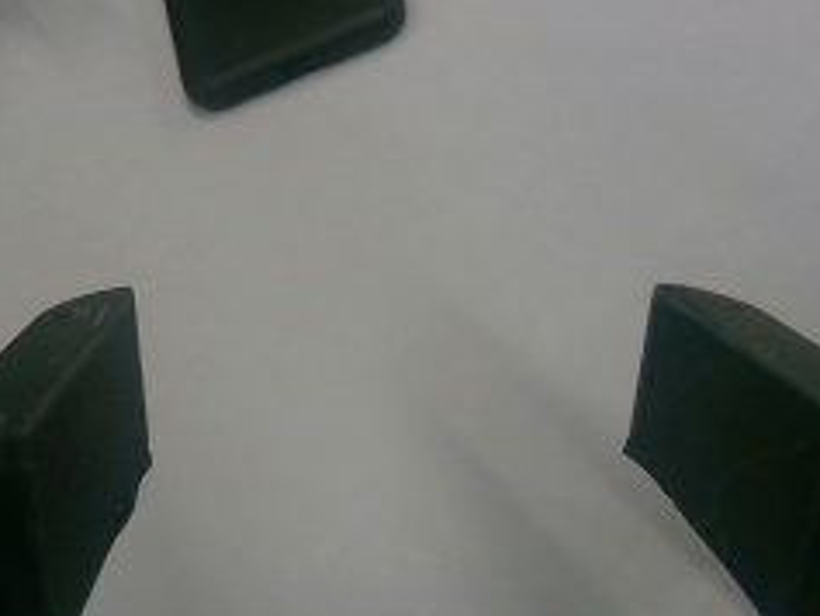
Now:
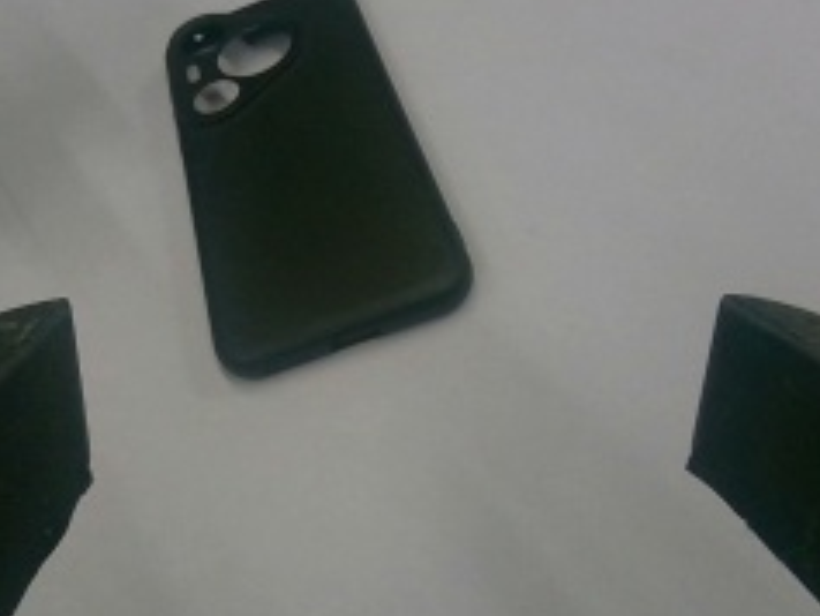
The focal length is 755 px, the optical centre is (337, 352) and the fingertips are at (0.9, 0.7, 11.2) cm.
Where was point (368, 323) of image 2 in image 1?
[315, 52]
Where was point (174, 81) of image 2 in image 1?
out of view
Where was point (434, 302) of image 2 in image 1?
[370, 29]
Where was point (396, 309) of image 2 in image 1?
[339, 38]
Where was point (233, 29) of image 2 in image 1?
out of view
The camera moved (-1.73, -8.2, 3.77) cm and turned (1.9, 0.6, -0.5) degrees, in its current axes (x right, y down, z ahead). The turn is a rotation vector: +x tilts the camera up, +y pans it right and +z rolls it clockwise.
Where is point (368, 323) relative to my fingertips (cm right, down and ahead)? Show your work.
Same point in image 1: (315, 52)
Lens distortion: small
Corrected for the turn = (315, 52) rotated by (-1.9, -0.6, 0.5) degrees = (310, 80)
Parallax in y = 80 - 323 = -243 px
Pixels from centre = 80 - 352 = -272 px
Depth = (focal length * move down - pixels from centre * move ahead) / parallax = (755 * (-8.2) - (-272) * 3.77) / (-243) = (-6191 - (-1025.44)) / (-243) = -5165.56 / (-243) = 21.3 cm
Right of the camera = (x - centre x) * depth / focal length = (368 - 337) * 21.3 / 755 = 0.9 cm
Down from the camera = (y - centre y) * depth / focal length = (323 - 352) * 21.3 / 755 = -0.8 cm
From the fingertips = (right, down, depth) - fingertips = (0.9, -0.8, 21.3) - (0.9, 0.7, 11.2) = (0.0, -1.5, 10.1) cm
Between the fingers? no
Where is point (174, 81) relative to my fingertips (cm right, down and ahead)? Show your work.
Same point in image 1: out of view, so can't triangulate
Estimated depth ~ 28.2 cm
Right of the camera = (x - centre x) * depth / focal length = (174 - 337) * 28.2 / 755 = -6.1 cm
Down from the camera = (y - centre y) * depth / focal length = (81 - 352) * 28.2 / 755 = -10.1 cm
From the fingertips = (right, down, depth) - fingertips = (-6.1, -10.1, 28.2) - (0.9, 0.7, 11.2) = (-7.0, -10.8, 17.0) cm
Between the fingers? no
